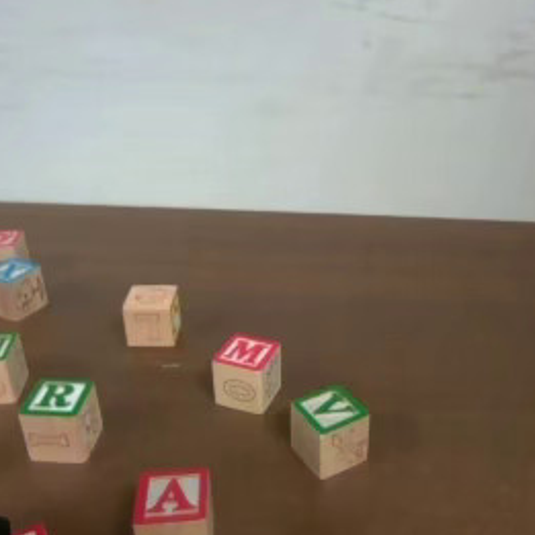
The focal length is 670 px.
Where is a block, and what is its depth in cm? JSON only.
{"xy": [171, 507], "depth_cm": 27.8}
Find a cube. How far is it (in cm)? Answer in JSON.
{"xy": [331, 417], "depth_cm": 32.8}
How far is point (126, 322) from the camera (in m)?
0.42
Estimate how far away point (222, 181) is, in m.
0.62
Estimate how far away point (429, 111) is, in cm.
57.2
